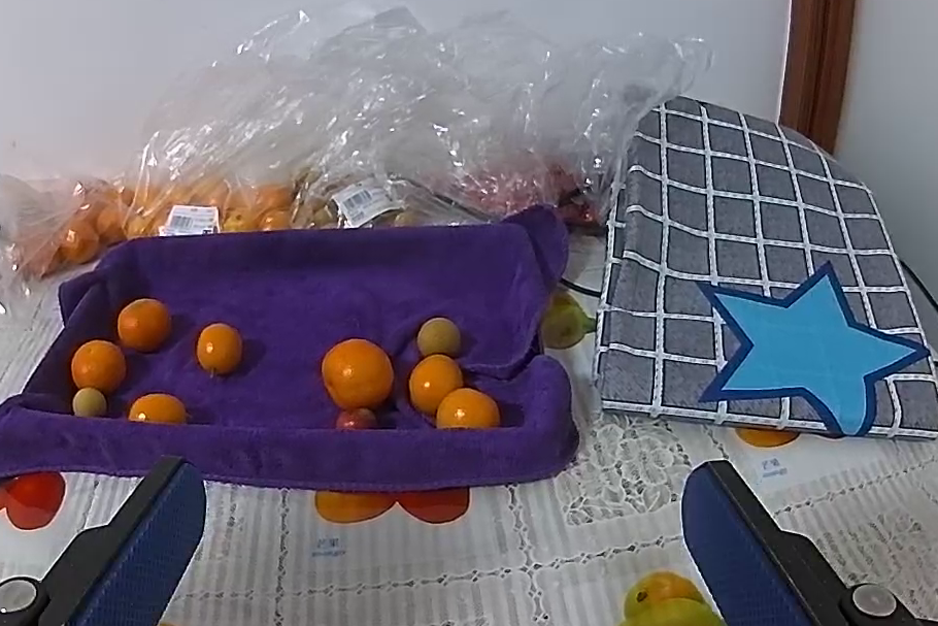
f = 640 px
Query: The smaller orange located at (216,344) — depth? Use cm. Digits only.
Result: 39.5
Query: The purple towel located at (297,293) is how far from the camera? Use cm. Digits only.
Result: 47.5
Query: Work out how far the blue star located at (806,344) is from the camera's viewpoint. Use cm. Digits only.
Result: 36.7
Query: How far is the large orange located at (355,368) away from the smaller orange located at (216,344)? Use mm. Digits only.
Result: 105
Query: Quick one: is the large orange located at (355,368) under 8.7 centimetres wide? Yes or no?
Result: yes
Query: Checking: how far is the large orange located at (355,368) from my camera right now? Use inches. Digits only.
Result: 14.0
